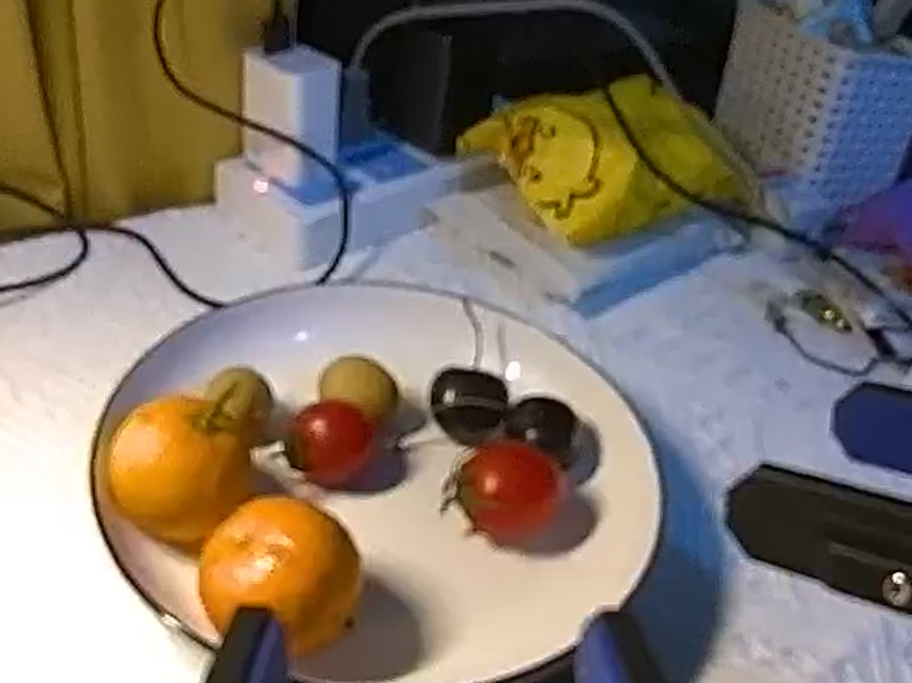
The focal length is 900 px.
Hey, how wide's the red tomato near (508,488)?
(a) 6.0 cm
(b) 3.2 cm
(b)
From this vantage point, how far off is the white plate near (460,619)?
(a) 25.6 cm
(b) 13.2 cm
(a)
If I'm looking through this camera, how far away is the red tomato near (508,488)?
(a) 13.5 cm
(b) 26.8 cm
(b)
